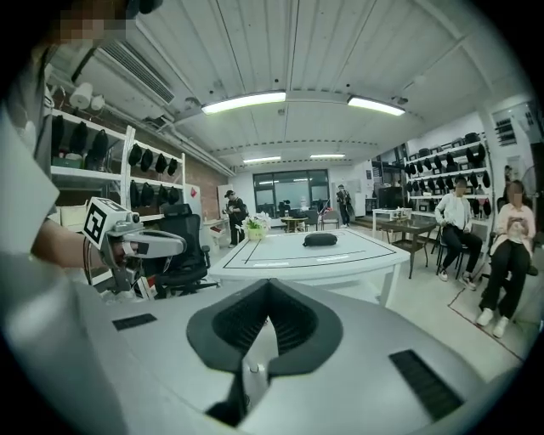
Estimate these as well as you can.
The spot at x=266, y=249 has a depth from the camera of 26in.
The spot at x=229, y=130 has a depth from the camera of 102in.
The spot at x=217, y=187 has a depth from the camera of 169in.
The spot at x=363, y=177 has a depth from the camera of 174in.
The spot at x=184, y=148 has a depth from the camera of 89in.
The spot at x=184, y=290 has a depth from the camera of 44in.
